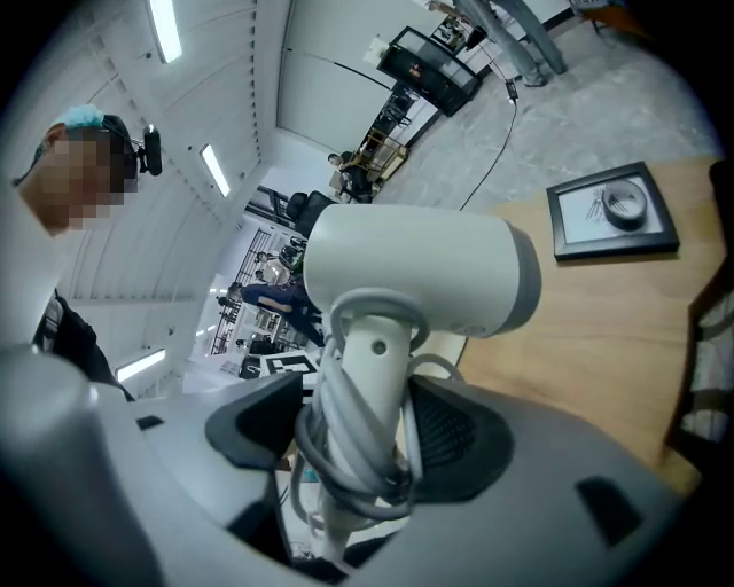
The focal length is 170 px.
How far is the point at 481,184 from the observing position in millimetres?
831

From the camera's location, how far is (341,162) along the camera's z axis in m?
2.923

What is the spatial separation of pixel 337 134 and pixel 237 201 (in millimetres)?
2684

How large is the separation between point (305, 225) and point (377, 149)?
6.961 ft

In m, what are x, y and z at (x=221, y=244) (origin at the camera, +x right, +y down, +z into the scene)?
(-3.128, -1.104, 3.284)

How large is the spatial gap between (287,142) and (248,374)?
17.439 ft

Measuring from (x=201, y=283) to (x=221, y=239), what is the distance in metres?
1.123

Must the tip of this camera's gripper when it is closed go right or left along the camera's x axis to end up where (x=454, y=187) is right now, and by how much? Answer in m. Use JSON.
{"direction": "right", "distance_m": 0.721}

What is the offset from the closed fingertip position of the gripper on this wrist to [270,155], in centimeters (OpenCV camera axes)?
(-217.4, -345.5, 321.5)

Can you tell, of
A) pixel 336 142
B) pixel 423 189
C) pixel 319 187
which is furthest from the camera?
pixel 319 187

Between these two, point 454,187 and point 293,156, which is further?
point 293,156

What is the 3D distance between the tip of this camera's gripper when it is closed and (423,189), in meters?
1.856

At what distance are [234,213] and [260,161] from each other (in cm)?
160.4

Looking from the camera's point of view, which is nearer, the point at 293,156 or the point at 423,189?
the point at 423,189

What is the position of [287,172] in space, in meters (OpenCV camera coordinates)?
(-1.898, -3.218, 3.879)

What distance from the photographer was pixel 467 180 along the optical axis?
954 mm

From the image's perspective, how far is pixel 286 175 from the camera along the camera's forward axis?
13.122 ft

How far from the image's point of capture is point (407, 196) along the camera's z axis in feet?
5.875

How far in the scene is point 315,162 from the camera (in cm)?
338.8

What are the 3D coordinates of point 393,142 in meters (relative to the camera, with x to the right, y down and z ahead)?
(0.588, -2.493, 2.304)

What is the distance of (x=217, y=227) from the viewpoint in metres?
3.043

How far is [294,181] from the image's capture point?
4.188m

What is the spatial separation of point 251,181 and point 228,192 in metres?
1.363

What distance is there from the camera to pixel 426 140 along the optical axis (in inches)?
72.96

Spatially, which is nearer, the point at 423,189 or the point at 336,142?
the point at 423,189

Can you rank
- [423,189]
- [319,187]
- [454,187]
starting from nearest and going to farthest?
1. [454,187]
2. [423,189]
3. [319,187]
